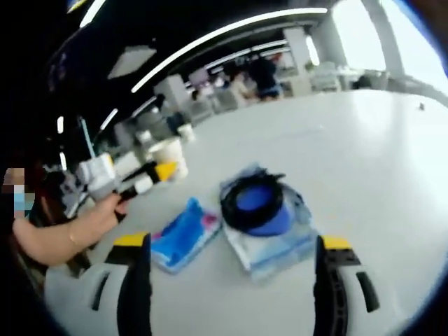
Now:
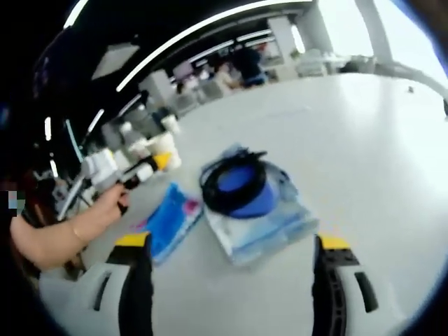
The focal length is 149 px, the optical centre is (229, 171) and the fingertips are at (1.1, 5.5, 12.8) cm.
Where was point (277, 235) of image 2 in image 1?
[290, 254]
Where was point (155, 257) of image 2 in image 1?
[170, 266]
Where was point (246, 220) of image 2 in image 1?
[262, 238]
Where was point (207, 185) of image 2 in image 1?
[226, 202]
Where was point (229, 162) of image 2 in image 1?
[247, 181]
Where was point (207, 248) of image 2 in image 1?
[224, 261]
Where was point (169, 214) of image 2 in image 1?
[187, 227]
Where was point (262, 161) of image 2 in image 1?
[280, 183]
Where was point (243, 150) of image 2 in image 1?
[262, 171]
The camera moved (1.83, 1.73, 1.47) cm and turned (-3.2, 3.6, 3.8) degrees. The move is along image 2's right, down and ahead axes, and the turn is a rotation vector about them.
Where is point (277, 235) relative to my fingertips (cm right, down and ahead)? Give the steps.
In image 1: (290, 254)
Lens distortion: too large to triangulate
Depth by eye ≈ 13.9 cm
Right of the camera ≈ 4.9 cm
Down from the camera ≈ 6.7 cm
From the fingertips = (right, down, depth) - fingertips = (4.9, 6.7, 13.9) - (1.1, 5.5, 12.8) = (3.8, 1.2, 1.1) cm
Between the fingers? maybe
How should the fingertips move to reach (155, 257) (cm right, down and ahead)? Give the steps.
In image 1: (170, 266)
Lens distortion: too large to triangulate
Depth by eye ≈ 17.6 cm
Right of the camera ≈ -11.3 cm
Down from the camera ≈ 13.1 cm
From the fingertips = (right, down, depth) - fingertips = (-11.3, 13.1, 17.6) - (1.1, 5.5, 12.8) = (-12.4, 7.6, 4.8) cm
Between the fingers? no
